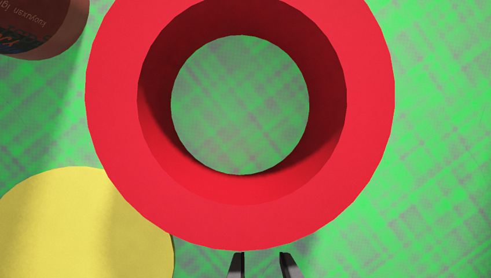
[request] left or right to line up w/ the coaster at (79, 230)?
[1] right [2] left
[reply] 2
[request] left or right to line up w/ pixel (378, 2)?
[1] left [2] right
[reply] 2
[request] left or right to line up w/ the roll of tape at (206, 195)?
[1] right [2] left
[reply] 2
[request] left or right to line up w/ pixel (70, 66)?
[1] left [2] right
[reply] 1
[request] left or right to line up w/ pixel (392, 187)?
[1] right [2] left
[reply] 1
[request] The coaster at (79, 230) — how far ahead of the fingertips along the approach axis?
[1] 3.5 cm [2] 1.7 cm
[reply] 2
